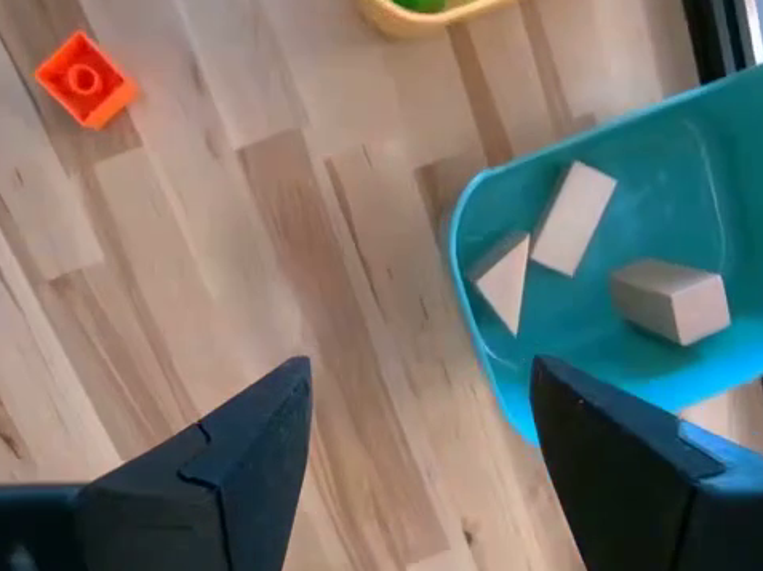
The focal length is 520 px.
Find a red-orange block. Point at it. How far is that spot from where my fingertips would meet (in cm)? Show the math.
Where the fingertips would meet: at (427, 378), depth ≈ 10.9 cm
Red-orange block: at (77, 74), depth ≈ 25.0 cm
Ahead = object depth - fingertip depth = 25.0 - 10.9 = 14.1 cm
Right of the fingertips ≈ -15.7 cm
Down from the fingertips ≈ -12.4 cm
Straight-line distance = sqrt(ahead^2 + right^2 + down^2) = sqrt(14.1^2 + (-15.7)^2 + (-12.4)^2) = 24.5 cm
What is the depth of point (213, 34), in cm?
27.5
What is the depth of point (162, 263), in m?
0.293
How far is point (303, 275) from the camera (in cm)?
30.5
